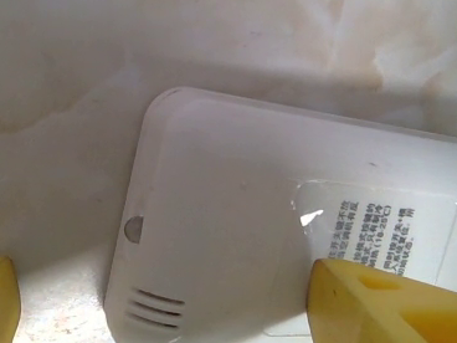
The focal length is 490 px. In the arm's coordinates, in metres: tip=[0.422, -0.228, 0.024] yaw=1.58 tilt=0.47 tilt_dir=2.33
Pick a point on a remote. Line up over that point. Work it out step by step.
Remote: pixel (266, 210)
Where the gripper would land: (162, 280)
Error right in the image: about 0.017 m
Error up in the image: about 0.016 m
Image right, in the arm's axes = (cos(yaw), sin(yaw)) = (cos(1.58), sin(1.58)) = (-0.009, 1.000)
Image up, in the arm's axes = (-sin(yaw), cos(yaw)) = (-1.000, -0.009)
Move = error right * image right + error up * image up = 0.017 * (-0.009, 1.000) + 0.016 * (-1.000, -0.009) = (-0.016, 0.017) m
Goal = tip + move = (0.422, -0.228) + (-0.016, 0.017) = (0.406, -0.211) m
Length of the move = sqrt((-0.016)^2 + 0.017^2) = 0.023 m
Lined up already (within 0.02 m)? 0.023 >= 0.02, so no
